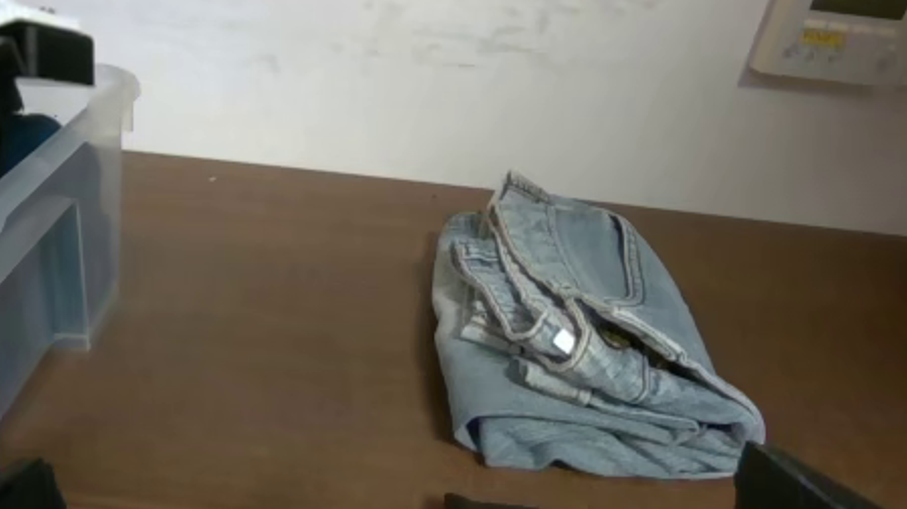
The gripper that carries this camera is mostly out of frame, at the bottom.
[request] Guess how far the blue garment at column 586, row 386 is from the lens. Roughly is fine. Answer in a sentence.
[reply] The blue garment at column 586, row 386 is at a depth of 32cm.
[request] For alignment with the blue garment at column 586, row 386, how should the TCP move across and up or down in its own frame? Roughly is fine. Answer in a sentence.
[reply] The alignment correction needed for the blue garment at column 586, row 386 in the gripper frame is 10cm right and 12cm down.
